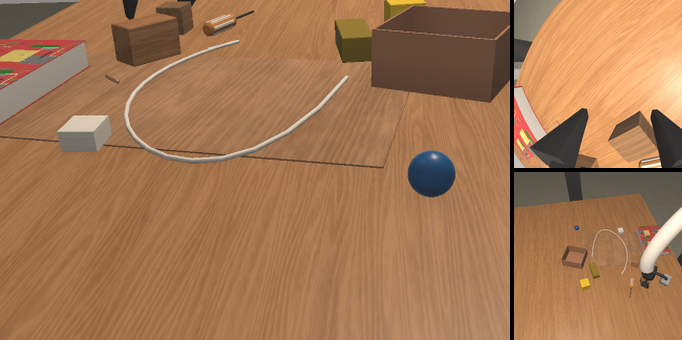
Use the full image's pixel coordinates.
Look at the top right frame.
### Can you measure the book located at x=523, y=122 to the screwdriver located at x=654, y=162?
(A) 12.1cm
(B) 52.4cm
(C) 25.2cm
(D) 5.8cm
C

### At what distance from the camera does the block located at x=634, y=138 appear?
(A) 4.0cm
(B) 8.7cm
B

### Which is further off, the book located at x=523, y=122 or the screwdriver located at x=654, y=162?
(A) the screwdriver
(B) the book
B

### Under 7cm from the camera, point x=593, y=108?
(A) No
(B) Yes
A

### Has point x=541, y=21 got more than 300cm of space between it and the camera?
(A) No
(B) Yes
A

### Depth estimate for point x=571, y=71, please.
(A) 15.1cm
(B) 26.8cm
A

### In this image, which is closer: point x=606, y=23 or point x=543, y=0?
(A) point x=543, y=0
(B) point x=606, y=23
B

